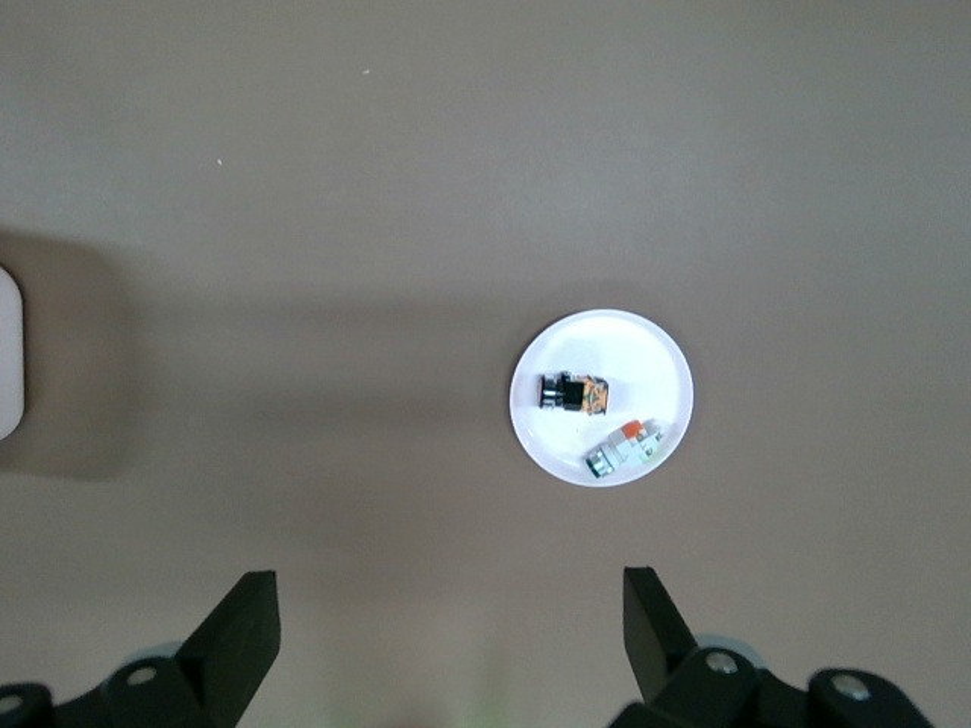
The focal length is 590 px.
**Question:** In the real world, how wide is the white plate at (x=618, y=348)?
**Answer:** It measures about 185 mm.

